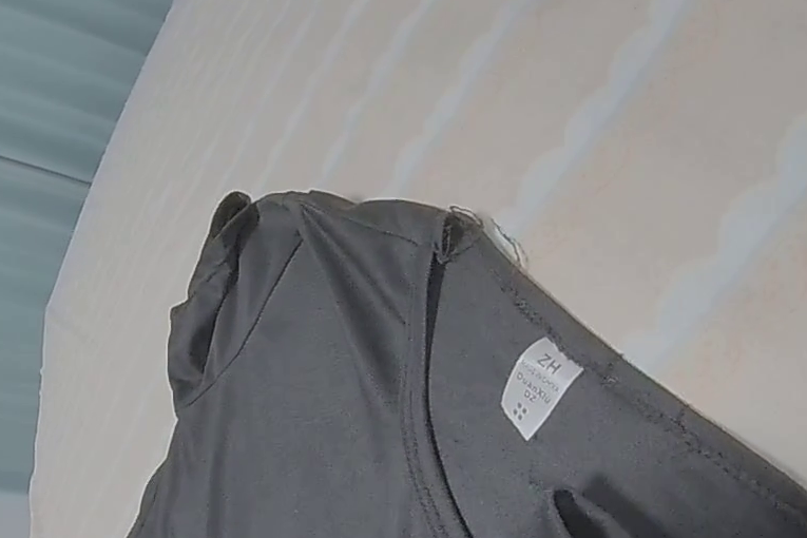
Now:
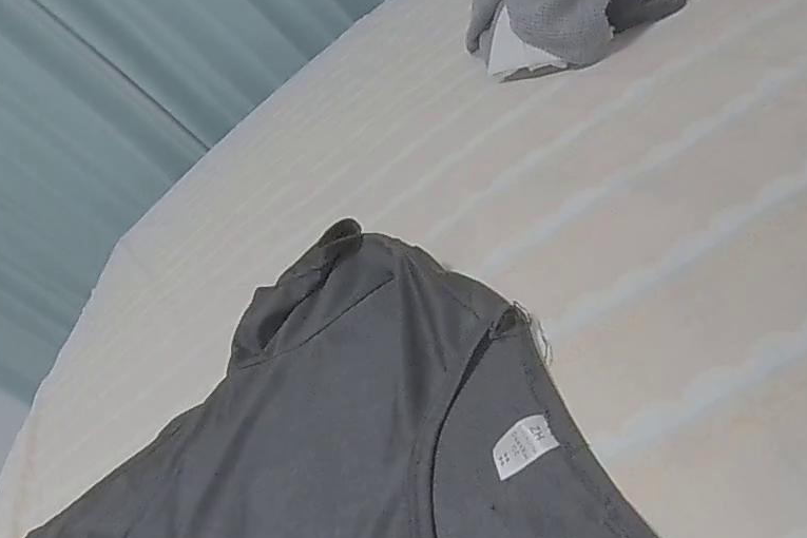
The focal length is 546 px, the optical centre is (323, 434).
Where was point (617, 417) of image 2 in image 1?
[644, 304]
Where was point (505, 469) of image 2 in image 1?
[527, 425]
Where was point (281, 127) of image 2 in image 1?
[144, 131]
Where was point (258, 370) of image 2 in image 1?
[207, 399]
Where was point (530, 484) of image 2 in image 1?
[566, 435]
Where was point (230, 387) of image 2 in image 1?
[186, 429]
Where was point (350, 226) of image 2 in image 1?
[238, 200]
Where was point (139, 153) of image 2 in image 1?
[35, 219]
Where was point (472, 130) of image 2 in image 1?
[324, 39]
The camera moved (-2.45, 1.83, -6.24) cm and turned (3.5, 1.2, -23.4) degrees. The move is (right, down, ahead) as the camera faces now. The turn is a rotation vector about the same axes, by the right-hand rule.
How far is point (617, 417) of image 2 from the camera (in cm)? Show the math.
In image 1: (644, 304)
Lens distortion: too large to triangulate
Depth ≈ 21.5 cm
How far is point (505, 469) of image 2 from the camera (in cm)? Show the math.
In image 1: (527, 425)
Lens distortion: small
Corrected for the turn = (527, 425) rotated by (-3.5, -1.2, 23.4) degrees = (496, 537)
Disparity in y = 537 − 469 = 68 px
Pixels from centre = 537 − 434 = 103 px
Depth = (focal length × move down − pixels from centre × move ahead) ÷ disparity = (546 × 1.83 − 103 × (-6.24)) ÷ 68 = (999.18 − (-642.72)) ÷ 68 = 1641.9 ÷ 68 = 24.1 cm
